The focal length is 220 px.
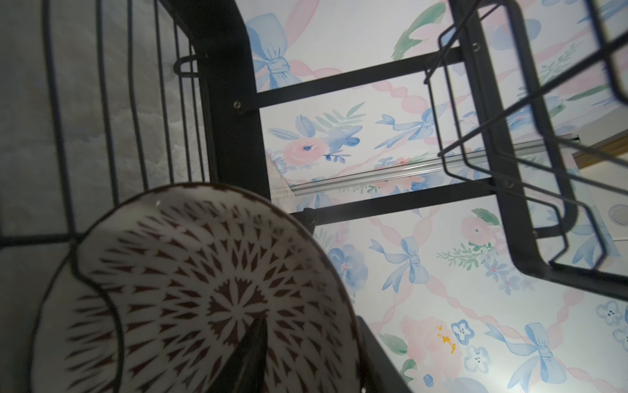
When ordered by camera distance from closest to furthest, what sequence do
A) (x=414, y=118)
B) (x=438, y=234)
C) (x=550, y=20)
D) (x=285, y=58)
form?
(x=285, y=58)
(x=550, y=20)
(x=414, y=118)
(x=438, y=234)

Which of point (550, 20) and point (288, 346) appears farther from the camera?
point (550, 20)

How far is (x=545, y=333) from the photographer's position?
0.604 meters

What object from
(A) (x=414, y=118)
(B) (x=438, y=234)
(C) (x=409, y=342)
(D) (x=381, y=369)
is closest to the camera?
(D) (x=381, y=369)

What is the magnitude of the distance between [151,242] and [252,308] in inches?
2.06

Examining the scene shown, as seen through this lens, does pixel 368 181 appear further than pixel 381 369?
Yes

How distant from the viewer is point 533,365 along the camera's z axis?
591mm

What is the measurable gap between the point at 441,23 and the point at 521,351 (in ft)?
2.613

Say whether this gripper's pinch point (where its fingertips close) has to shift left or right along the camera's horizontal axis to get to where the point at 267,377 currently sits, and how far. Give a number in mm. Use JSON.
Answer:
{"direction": "left", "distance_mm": 19}

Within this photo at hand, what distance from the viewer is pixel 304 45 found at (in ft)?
0.905

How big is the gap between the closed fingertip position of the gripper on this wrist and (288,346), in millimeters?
13

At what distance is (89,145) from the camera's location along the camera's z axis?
10.2cm

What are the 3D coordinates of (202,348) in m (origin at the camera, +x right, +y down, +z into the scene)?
(-0.051, 0.066, 0.105)

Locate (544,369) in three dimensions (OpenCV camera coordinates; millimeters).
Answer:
(631, 423, 586)

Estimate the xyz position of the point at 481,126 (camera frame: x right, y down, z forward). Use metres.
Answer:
(0.096, -0.038, 0.122)

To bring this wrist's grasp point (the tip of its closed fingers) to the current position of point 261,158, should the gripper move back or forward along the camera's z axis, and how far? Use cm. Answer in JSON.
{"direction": "forward", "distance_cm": 7.3}

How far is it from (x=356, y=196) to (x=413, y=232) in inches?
8.38

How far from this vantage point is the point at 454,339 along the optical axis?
0.630m

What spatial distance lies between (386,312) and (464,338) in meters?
0.218

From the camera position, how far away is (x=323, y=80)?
0.166 meters

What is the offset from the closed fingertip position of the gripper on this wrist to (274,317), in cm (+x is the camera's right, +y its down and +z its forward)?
(-1.7, 0.1, 0.8)

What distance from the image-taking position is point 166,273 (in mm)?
98

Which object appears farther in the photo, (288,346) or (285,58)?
(285,58)

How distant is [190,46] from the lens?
17.2 centimetres

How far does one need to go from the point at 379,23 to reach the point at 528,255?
27.6cm

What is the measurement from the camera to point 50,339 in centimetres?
7.6

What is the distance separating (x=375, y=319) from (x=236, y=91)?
702 mm
